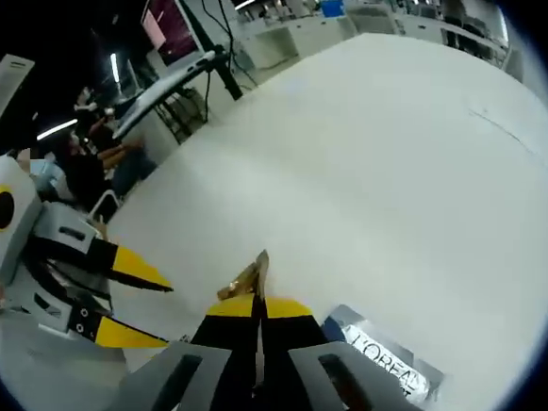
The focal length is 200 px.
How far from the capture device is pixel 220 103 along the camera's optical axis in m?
1.552

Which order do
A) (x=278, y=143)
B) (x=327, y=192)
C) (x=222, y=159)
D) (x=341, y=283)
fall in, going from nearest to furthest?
(x=341, y=283)
(x=327, y=192)
(x=278, y=143)
(x=222, y=159)

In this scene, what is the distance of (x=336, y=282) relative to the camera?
0.137m

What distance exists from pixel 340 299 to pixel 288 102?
0.321 m

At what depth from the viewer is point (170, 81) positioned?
31.9 cm

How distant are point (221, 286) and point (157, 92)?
1.313 ft

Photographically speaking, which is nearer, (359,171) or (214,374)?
(214,374)

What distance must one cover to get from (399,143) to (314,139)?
0.106 m

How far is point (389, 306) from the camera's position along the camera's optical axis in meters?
0.111

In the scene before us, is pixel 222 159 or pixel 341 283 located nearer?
pixel 341 283

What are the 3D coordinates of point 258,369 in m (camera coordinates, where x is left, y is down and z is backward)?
(0.009, 0.123, -0.112)

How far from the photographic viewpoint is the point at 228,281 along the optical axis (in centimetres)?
16.8

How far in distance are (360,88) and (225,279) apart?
352 mm

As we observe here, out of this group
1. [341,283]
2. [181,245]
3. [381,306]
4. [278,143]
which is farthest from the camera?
[278,143]

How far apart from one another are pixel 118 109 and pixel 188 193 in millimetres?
486

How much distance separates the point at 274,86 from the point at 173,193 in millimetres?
321

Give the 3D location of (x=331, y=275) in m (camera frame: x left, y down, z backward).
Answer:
(-0.044, 0.053, -0.141)

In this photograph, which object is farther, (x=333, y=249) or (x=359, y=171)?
(x=359, y=171)

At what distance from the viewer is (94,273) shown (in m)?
0.098

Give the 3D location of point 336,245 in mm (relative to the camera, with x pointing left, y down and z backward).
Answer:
(-51, 32, -154)

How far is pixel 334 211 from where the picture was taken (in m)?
0.172

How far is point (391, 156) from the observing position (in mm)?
183

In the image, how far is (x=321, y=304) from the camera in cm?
13.1
